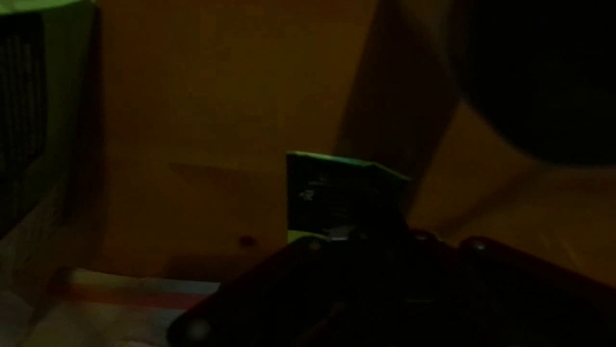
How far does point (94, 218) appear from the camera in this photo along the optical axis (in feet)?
0.65

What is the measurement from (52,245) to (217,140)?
0.13m

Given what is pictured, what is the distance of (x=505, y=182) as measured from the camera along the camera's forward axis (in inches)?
6.42

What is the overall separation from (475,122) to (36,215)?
0.665 ft

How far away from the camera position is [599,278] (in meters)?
0.19

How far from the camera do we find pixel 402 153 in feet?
0.52

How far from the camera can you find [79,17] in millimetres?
133

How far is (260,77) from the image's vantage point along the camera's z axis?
0.481 feet

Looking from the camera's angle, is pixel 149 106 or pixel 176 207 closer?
pixel 149 106

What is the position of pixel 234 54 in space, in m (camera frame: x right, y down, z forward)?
(-0.031, -0.049, 0.142)

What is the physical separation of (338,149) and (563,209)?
11.2cm

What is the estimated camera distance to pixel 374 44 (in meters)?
0.14

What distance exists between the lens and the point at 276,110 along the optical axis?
0.15 metres

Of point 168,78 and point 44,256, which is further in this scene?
point 44,256

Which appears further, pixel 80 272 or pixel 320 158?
pixel 80 272

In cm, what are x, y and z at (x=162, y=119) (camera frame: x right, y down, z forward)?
(-6.7, -2.5, 16.1)

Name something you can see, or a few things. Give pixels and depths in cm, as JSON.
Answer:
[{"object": "green packet", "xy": [332, 193], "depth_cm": 16.6}]

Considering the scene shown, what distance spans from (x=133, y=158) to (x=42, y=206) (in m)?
0.05
